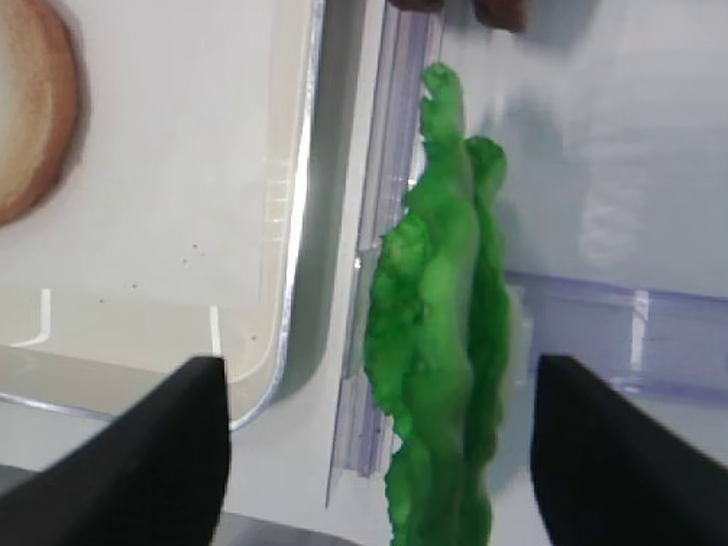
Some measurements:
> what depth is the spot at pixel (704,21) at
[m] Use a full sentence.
Relative to the camera, the spot at pixel (704,21) sits at a depth of 0.215 m.
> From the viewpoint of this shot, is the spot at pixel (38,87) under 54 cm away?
Yes.
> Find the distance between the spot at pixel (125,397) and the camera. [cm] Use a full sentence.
The spot at pixel (125,397) sits 24.9 cm from the camera.
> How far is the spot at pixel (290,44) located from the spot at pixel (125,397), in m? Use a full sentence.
Going straight from the spot at pixel (290,44) to the spot at pixel (125,397) covers 0.134 m.
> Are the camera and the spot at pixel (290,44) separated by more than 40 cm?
No.
